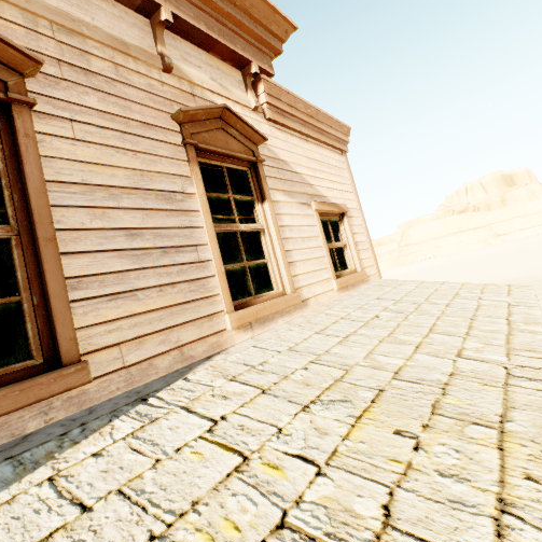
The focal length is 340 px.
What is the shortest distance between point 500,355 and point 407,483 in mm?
1811

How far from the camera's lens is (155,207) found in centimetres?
284

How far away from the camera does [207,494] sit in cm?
140

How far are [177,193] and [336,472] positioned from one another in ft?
8.11

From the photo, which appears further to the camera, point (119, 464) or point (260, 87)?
point (260, 87)

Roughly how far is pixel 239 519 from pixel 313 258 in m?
3.74

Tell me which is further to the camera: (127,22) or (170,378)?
(127,22)

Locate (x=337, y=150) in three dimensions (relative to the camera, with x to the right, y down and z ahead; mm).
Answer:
(1294, -2361, 6579)

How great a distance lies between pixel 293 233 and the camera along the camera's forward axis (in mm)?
4522

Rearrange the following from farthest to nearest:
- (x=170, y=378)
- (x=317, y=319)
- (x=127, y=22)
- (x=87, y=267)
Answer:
(x=317, y=319)
(x=127, y=22)
(x=170, y=378)
(x=87, y=267)

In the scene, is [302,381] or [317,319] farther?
[317,319]

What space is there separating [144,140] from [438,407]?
9.57 feet

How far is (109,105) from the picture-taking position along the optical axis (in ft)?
8.84

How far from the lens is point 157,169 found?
116 inches

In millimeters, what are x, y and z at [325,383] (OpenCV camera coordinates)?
(367, 742, 2353)

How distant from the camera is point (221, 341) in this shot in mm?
3098

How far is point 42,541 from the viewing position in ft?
3.96

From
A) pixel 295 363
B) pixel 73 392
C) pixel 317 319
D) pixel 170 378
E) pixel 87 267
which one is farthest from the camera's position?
pixel 317 319

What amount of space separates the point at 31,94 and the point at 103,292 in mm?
1406

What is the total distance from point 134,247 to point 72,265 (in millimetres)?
475

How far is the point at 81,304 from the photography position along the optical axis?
222 cm

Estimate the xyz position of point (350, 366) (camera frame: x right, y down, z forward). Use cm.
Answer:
(59, 71, 262)

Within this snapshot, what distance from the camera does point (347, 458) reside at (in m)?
1.58
